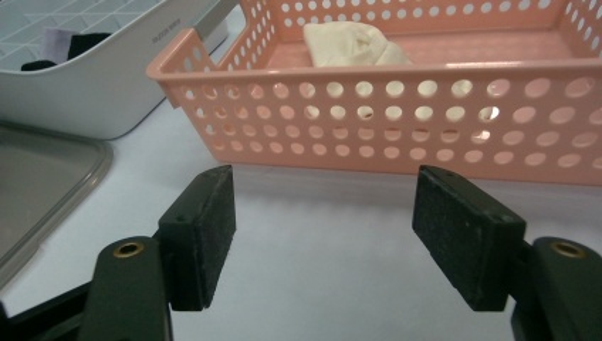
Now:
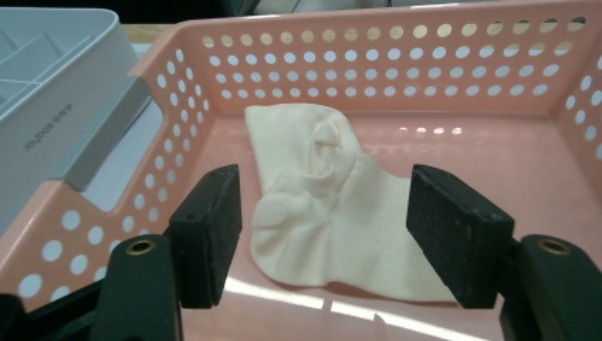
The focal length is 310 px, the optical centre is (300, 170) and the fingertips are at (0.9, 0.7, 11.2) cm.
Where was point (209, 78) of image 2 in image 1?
[277, 7]
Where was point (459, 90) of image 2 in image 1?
[475, 8]
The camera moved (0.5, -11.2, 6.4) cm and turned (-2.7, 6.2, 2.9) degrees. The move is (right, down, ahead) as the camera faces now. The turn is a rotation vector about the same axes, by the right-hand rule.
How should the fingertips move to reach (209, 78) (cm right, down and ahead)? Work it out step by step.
Same point in image 1: (277, 7)
Lens distortion: small
With the camera's turn undone = (277, 7) rotated by (2.7, -6.2, -2.9) degrees = (233, -13)
Disparity in y = -13 - 78 = -91 px
Pixels from centre = -13 - 170 = -183 px
Depth = (focal length · move down - pixels from centre · move ahead) / disparity = (310 · (-11.2) - (-183) · 6.4) / (-91) = (-3472 - (-1171.2)) / (-91) = -2300.8 / (-91) = 25.3 cm
Right of the camera = (x - centre x) · depth / focal length = (209 - 300) · 25.3 / 310 = -7.4 cm
Down from the camera = (y - centre y) · depth / focal length = (78 - 170) · 25.3 / 310 = -7.5 cm
Offset = (right, down, depth) - fingertips = (-7.4, -7.5, 25.3) - (0.9, 0.7, 11.2) = (-8.3, -8.2, 14.1) cm
Would closing now pinch that exact spot? no
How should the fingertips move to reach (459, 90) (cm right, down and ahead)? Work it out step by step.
Same point in image 1: (475, 8)
Lens distortion: small
With the camera's turn undone = (475, 8) rotated by (2.7, -6.2, -2.9) degrees = (429, -10)
Disparity in y = -10 - 90 = -100 px
Pixels from centre = -10 - 170 = -180 px
Depth = (focal length · move down - pixels from centre · move ahead) / disparity = (310 · (-11.2) - (-180) · 6.4) / (-100) = (-3472 - (-1152)) / (-100) = -2320 / (-100) = 23.2 cm
Right of the camera = (x - centre x) · depth / focal length = (459 - 300) · 23.2 / 310 = 11.9 cm
Down from the camera = (y - centre y) · depth / focal length = (90 - 170) · 23.2 / 310 = -6.0 cm
Offset = (right, down, depth) - fingertips = (11.9, -6.0, 23.2) - (0.9, 0.7, 11.2) = (11.0, -6.7, 12.0) cm
Would closing now pinch that exact spot? no
